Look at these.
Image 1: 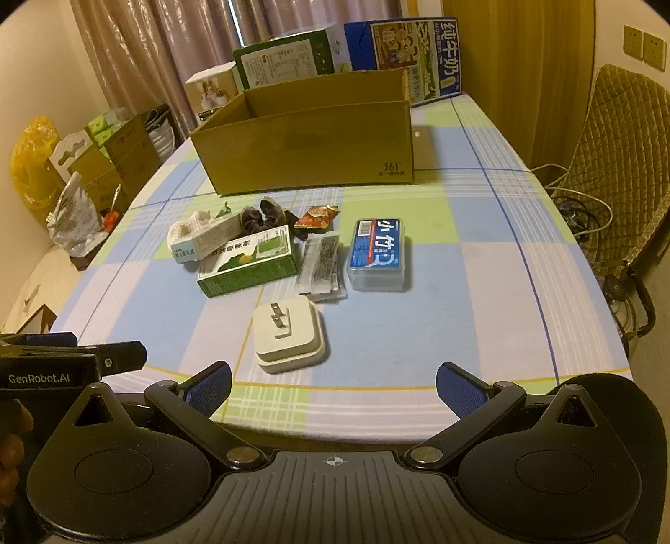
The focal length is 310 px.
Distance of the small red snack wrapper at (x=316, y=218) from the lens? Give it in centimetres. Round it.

39

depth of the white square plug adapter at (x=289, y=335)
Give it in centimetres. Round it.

27

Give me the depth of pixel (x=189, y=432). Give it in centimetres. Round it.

6

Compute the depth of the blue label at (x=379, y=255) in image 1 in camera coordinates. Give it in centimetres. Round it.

31

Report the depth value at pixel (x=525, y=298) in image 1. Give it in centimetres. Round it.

28

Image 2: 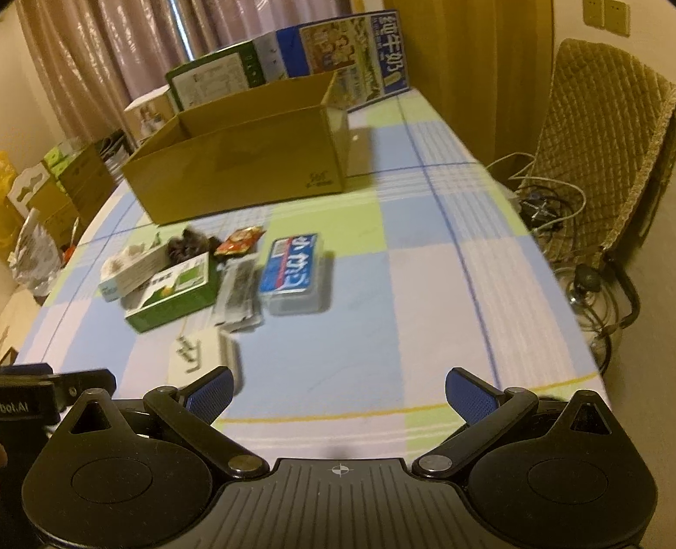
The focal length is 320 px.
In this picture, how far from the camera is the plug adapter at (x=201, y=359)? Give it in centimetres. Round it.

26

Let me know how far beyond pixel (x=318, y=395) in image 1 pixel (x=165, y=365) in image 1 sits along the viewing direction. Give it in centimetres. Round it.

4

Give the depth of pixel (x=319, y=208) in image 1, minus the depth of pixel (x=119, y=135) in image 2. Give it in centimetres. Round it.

-99

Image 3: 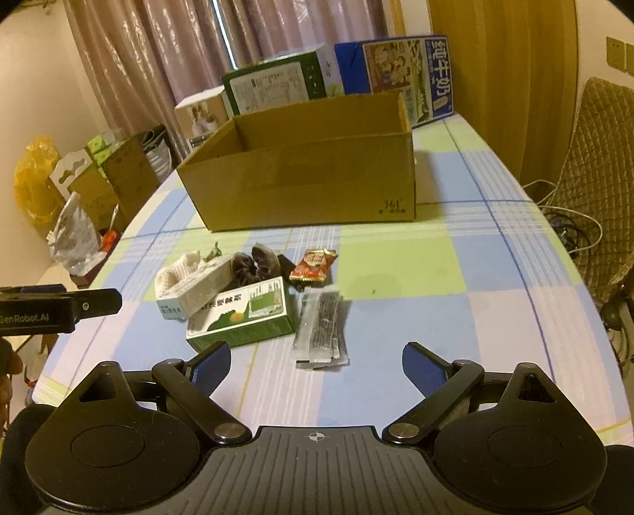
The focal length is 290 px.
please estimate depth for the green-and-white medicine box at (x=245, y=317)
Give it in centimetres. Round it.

30

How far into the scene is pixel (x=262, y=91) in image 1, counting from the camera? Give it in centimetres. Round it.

54

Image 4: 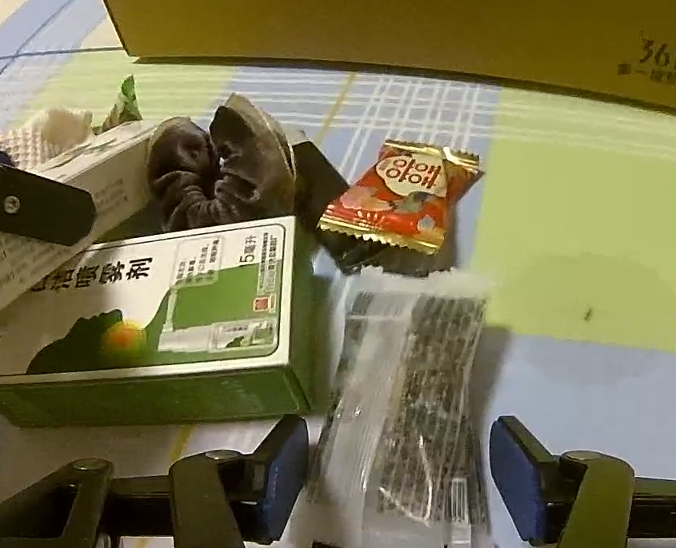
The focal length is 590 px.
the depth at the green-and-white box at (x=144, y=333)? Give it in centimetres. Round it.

17

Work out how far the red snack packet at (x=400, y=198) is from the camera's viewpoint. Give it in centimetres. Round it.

21

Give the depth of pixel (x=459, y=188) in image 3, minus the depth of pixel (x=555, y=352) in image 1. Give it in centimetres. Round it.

19

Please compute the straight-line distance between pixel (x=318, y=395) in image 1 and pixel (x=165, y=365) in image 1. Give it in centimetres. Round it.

18

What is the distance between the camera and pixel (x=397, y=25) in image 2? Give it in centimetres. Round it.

59

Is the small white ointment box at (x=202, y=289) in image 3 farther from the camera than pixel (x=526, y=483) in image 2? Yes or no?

Yes.

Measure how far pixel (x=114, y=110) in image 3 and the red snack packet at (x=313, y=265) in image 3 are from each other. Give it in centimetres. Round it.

209

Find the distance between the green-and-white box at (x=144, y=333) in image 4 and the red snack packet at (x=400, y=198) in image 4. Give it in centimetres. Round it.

10

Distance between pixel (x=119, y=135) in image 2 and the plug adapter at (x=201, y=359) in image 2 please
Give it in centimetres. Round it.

181

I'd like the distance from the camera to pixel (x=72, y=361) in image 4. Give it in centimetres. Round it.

17

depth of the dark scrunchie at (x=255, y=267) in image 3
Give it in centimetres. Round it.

36

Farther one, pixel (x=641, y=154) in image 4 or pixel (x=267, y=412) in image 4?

pixel (x=641, y=154) in image 4

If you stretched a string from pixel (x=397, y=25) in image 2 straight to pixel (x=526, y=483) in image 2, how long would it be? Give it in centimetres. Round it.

85

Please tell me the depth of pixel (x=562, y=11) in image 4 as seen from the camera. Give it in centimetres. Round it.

23

